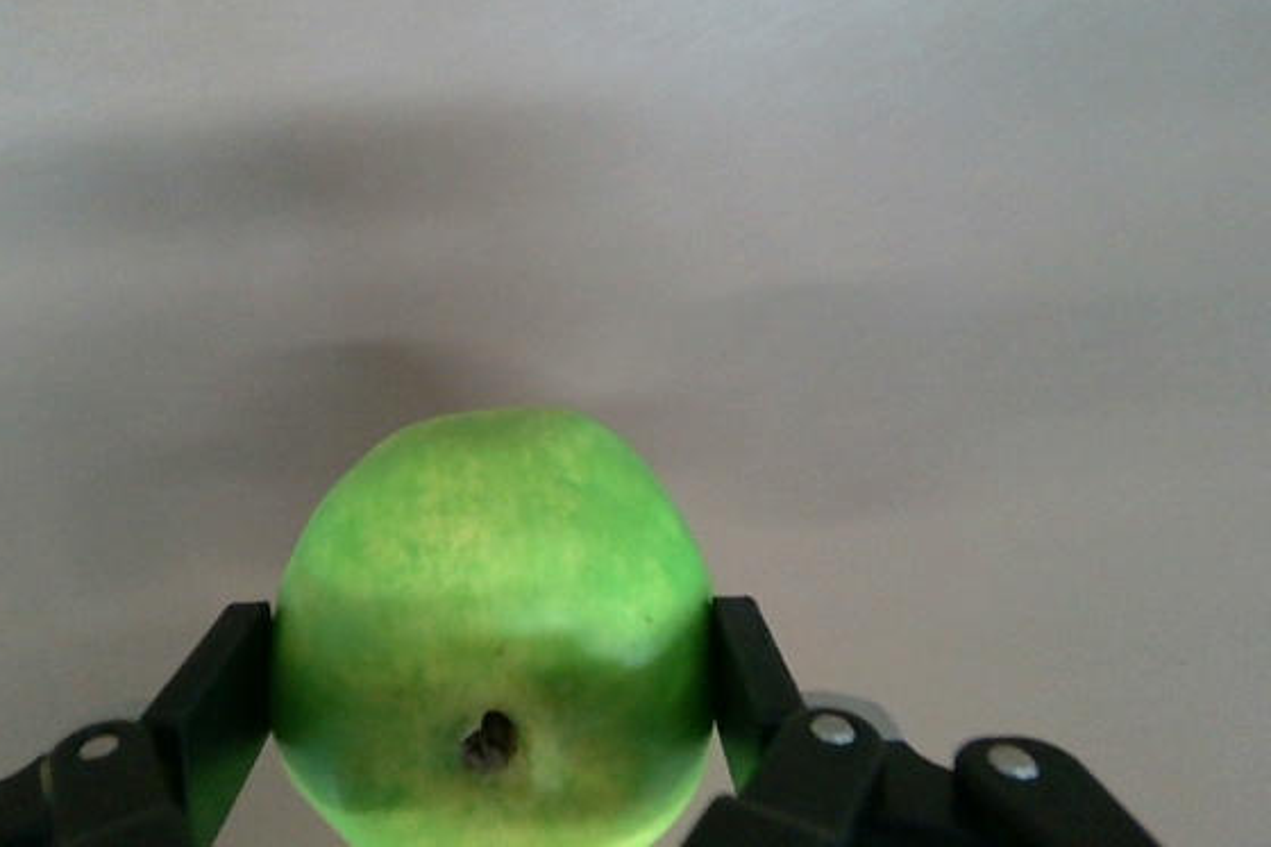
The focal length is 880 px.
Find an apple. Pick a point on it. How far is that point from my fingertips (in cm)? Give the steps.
Where the fingertips would meet: at (492, 625), depth ~ 16.4 cm
Apple: at (491, 666), depth ~ 13.0 cm
Forward = object depth - fingertip depth = 13.0 - 16.4 = -3.4 cm
Right of the fingertips ~ 0.2 cm
Down from the fingertips ~ -0.6 cm
Distance = sqrt(forward**2 + right**2 + down**2) = sqrt((-3.4)**2 + 0.2**2 + (-0.6)**2) = 3.5 cm
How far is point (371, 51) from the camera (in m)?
0.246
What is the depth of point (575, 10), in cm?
24.3
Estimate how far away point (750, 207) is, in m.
0.258
